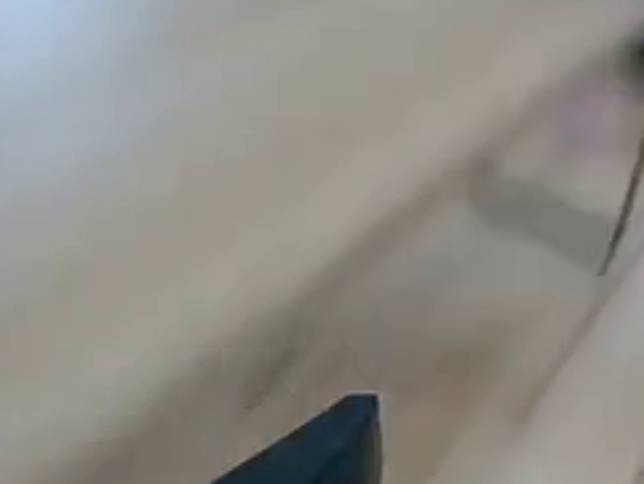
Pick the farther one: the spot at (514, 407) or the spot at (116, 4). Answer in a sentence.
The spot at (514, 407), it's more distant.
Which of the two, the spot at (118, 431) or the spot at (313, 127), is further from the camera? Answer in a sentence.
The spot at (313, 127) is the more distant one.
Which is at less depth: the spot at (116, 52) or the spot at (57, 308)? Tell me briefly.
Closer: the spot at (57, 308)
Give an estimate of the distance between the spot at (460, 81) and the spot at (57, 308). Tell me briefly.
Looks like 5.7 inches.
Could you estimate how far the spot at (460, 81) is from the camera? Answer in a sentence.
The depth is 11.0 inches.
